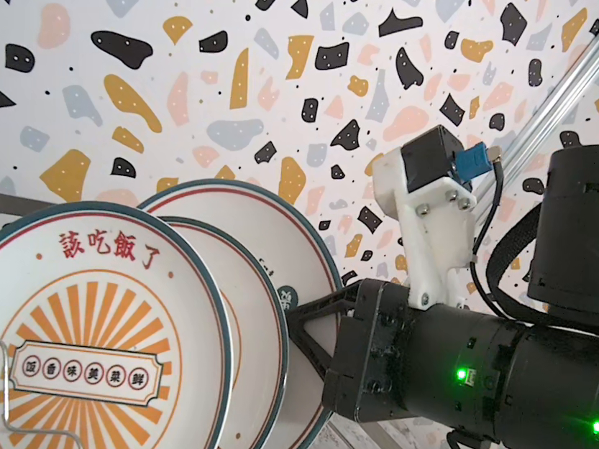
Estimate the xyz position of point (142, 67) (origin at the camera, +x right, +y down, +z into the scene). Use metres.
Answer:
(-0.147, -0.132, 0.512)

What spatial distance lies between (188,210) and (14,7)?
0.237 metres

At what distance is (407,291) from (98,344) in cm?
17.1

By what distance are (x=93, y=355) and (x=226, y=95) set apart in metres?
0.353

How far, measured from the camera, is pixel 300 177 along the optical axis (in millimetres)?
655

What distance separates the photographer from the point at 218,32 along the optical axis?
20.83 inches

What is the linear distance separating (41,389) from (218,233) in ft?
0.425

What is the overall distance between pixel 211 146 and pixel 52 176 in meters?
0.162

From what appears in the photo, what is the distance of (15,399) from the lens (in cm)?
26.8

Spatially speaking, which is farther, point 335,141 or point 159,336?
point 335,141

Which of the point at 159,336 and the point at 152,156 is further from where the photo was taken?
the point at 152,156

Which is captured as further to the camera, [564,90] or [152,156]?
[564,90]

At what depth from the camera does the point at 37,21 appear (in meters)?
0.459

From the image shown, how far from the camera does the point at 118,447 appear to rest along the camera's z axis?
24.4cm

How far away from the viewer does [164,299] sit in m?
0.267

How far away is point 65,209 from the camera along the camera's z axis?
0.952 feet

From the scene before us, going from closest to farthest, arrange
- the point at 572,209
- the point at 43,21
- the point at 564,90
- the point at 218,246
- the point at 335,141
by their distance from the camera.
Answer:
the point at 572,209 → the point at 218,246 → the point at 43,21 → the point at 335,141 → the point at 564,90

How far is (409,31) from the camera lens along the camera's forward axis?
2.058ft

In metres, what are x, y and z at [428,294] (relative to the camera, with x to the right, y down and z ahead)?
(0.068, 0.035, 0.246)

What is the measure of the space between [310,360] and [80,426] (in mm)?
138

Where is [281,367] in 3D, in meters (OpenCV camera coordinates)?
(-0.011, 0.084, 0.290)

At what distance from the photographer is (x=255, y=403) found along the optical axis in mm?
284

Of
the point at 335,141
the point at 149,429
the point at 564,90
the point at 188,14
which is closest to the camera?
the point at 149,429
